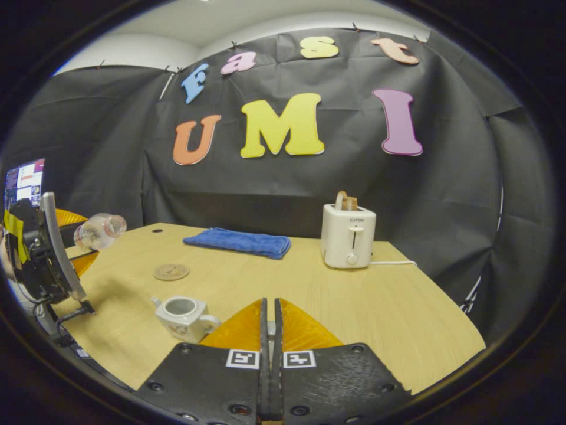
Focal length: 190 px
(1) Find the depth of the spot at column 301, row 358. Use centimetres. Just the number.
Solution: 6
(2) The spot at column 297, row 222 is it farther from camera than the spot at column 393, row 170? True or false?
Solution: true
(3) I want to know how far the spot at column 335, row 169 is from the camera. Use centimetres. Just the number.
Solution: 64
